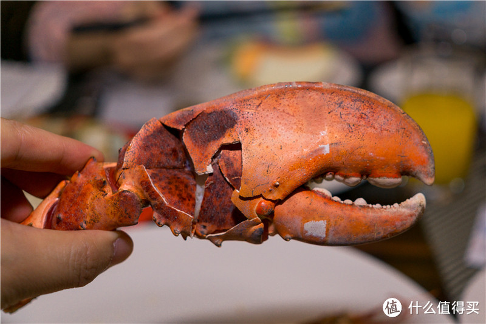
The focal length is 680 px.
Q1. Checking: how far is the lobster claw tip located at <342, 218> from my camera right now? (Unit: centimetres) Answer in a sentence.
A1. The distance from the camera to the lobster claw tip located at <342, 218> is 29.2cm.

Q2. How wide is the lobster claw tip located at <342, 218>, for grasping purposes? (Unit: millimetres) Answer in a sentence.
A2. From the image, the width of the lobster claw tip located at <342, 218> is estimated at 18mm.

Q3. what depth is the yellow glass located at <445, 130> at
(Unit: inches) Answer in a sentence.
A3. The camera is separated from the yellow glass located at <445, 130> by 21.1in.

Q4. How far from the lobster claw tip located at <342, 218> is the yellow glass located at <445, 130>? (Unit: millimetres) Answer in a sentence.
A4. Taking depth into account, the yellow glass located at <445, 130> and the lobster claw tip located at <342, 218> are 275mm apart.

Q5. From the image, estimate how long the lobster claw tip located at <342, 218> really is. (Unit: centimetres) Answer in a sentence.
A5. From one end to the other, the lobster claw tip located at <342, 218> is roughly 6.3cm.

